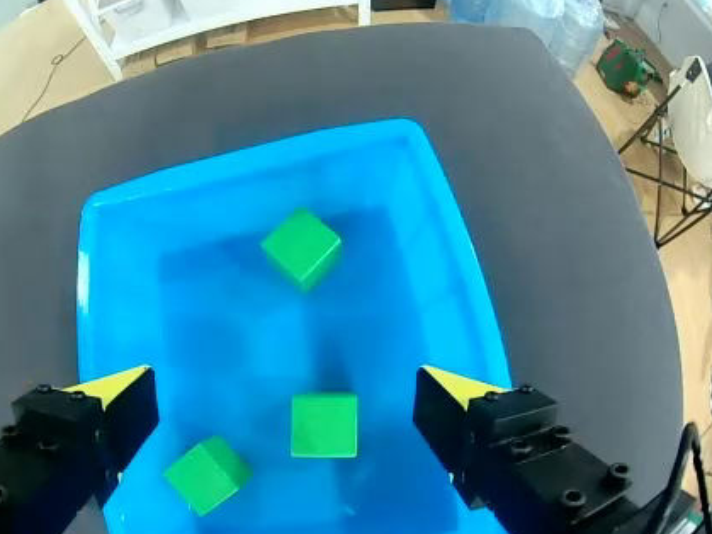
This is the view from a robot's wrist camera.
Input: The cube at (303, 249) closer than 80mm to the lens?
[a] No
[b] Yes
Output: a
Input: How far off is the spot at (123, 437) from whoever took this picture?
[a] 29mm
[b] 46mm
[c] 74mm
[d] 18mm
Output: c
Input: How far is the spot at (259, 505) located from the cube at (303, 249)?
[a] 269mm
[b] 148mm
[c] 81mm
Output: b
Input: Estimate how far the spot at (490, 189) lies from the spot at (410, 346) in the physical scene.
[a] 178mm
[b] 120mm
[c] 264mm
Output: b
